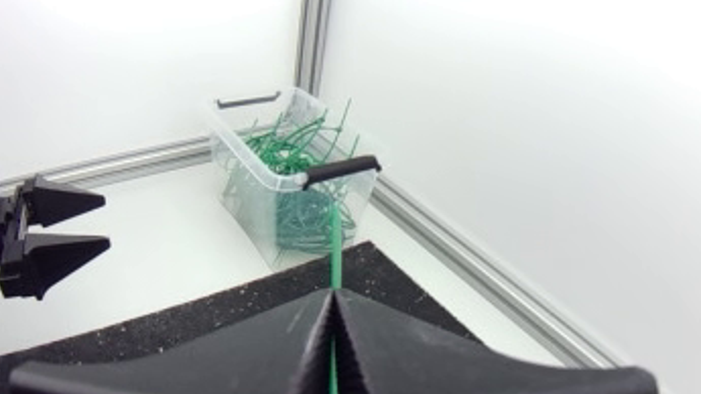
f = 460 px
When you look at this picture and think about how far things are from the camera, which would you say is nearer, pixel (x=513, y=53) or pixel (x=472, y=234)?
pixel (x=513, y=53)
Taking depth into account, what's the distance between pixel (x=472, y=234) and pixel (x=458, y=179)?
91 mm
Is pixel (x=565, y=53) less than 800 mm out from the lens?
yes
For this image, is pixel (x=129, y=258) less than 1000 mm away from the camera?
yes
